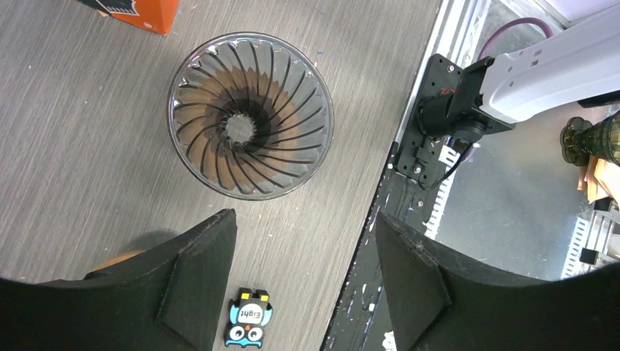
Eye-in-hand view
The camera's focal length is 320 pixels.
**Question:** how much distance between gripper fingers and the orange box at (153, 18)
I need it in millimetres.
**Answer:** ~302 mm

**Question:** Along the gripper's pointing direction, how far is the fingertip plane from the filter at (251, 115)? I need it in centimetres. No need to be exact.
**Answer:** ~13 cm

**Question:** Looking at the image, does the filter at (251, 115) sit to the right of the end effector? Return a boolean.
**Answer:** False

